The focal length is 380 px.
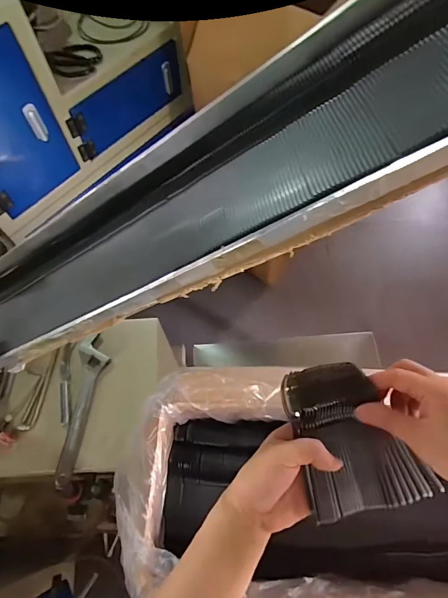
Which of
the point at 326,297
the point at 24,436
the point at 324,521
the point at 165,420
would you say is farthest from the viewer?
the point at 326,297

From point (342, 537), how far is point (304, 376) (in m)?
0.436

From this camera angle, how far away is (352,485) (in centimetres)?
34.2

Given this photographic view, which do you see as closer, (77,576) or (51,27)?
(51,27)

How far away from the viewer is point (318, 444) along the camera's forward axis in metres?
0.334

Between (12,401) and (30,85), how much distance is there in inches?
25.81

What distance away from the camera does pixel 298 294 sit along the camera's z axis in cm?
164.3

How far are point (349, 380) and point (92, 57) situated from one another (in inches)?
39.30

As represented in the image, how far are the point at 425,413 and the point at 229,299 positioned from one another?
130.5cm

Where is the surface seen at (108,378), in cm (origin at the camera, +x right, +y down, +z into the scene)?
(-23.9, 16.4, 78.0)

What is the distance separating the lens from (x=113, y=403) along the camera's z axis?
75.5 centimetres

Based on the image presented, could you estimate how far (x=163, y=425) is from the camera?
540mm

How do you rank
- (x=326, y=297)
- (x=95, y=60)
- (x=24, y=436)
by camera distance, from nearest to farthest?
(x=24, y=436), (x=95, y=60), (x=326, y=297)

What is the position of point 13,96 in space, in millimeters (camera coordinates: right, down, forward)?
(-438, -421, 788)

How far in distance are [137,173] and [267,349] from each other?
132.3 centimetres

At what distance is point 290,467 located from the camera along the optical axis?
0.331 m

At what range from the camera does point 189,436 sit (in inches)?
25.86

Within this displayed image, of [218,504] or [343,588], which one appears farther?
[343,588]

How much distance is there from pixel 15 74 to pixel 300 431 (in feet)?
2.821

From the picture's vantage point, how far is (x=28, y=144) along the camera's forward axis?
2.879ft

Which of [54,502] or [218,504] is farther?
[54,502]

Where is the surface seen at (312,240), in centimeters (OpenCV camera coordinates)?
(6.3, -4.2, 26.9)

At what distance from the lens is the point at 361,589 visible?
0.513m
